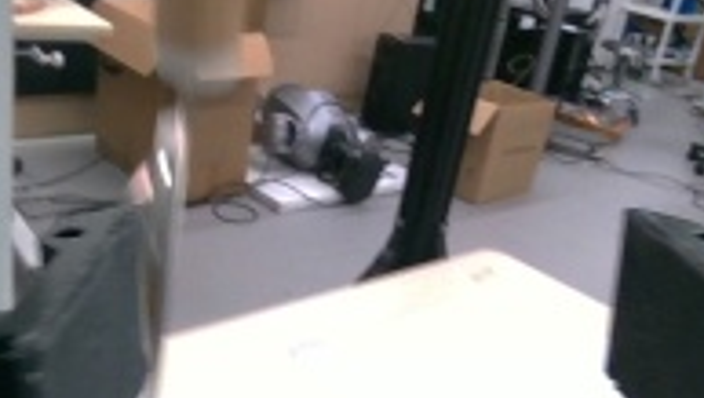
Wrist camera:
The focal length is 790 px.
### Give the range difference of the point at [581, 67] relative to the point at [519, 290]. (in meters) Format: JSON
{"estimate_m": 3.22}

### Give the range difference of the point at [541, 111] relative to the point at [300, 209]. (in meters) Format: JSON
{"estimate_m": 0.39}

### Give the range difference of the point at [527, 41] relative to the point at [392, 388]. (in meters) Format: JSON
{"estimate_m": 3.23}

### Quick one: depth of the point at [107, 71]? (in meters) Format: JSON
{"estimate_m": 2.51}

### How far is it from the point at [527, 41] over to the point at [107, 71]? (in meters) Format: JSON
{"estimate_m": 2.10}

### For the log: distance between the point at [541, 111] and the point at [392, 388]? (in meters) Format: JSON
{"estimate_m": 2.44}

